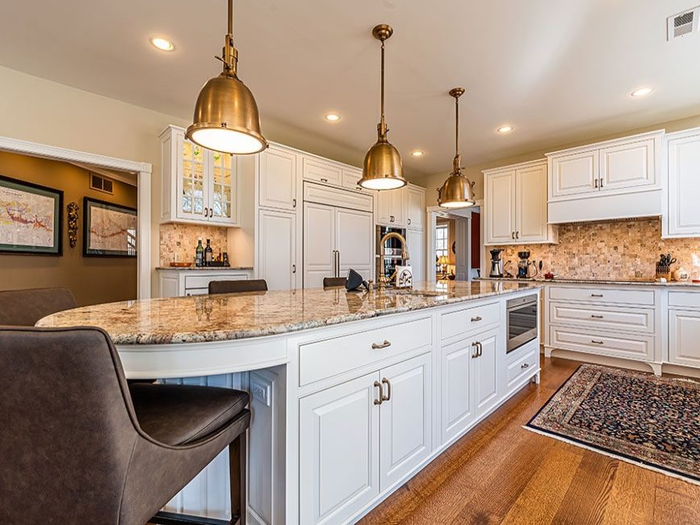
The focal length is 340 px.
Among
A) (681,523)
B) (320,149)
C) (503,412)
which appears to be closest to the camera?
(681,523)

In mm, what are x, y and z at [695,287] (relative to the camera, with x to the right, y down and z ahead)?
(3214, 237, 3066)

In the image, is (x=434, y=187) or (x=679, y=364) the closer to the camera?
(x=679, y=364)

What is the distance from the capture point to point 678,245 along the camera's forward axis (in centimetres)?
362

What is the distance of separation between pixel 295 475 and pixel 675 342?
3.89 metres

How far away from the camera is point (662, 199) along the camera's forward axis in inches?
134

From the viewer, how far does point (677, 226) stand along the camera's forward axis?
338 cm

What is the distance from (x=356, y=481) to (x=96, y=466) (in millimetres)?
971

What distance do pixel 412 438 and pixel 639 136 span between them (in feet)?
13.0

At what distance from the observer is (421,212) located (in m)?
5.83

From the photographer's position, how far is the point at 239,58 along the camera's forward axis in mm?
2667

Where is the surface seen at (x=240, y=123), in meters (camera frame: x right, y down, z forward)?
(-0.47, -0.59, 1.47)

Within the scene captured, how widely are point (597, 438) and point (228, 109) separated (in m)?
2.76

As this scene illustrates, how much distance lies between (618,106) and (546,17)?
1.88 metres

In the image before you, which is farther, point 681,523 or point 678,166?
point 678,166

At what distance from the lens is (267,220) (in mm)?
3730

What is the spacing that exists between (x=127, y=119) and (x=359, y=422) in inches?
146

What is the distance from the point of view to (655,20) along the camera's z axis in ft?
7.10

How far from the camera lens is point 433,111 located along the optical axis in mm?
3550

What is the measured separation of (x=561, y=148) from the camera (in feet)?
14.8

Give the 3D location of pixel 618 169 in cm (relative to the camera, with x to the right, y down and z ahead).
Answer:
(294, -102, 364)

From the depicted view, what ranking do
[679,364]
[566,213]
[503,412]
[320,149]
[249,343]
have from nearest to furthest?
[249,343], [503,412], [679,364], [566,213], [320,149]

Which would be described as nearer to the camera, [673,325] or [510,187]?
[673,325]
